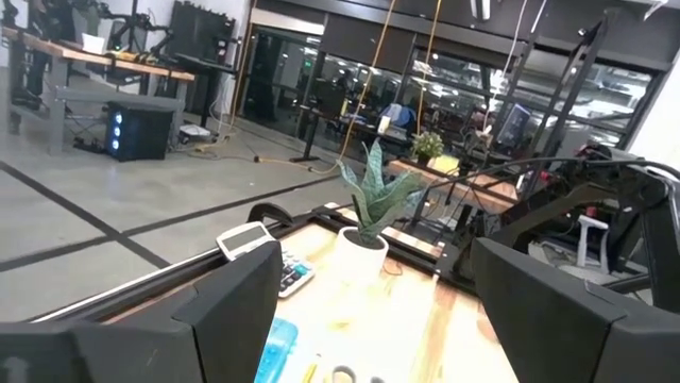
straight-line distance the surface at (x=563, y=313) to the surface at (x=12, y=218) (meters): 2.870
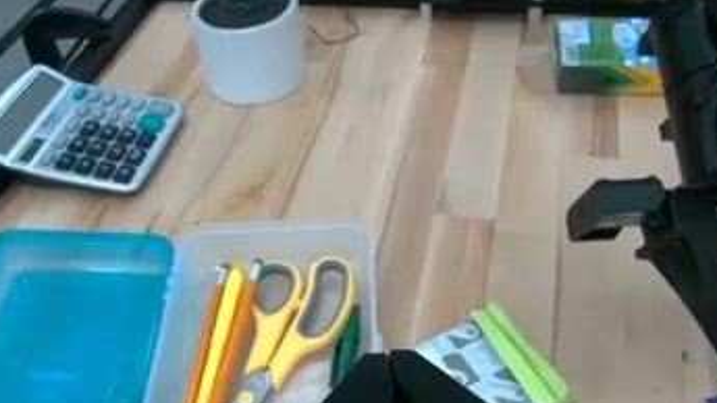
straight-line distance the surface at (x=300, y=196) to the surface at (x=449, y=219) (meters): 0.119
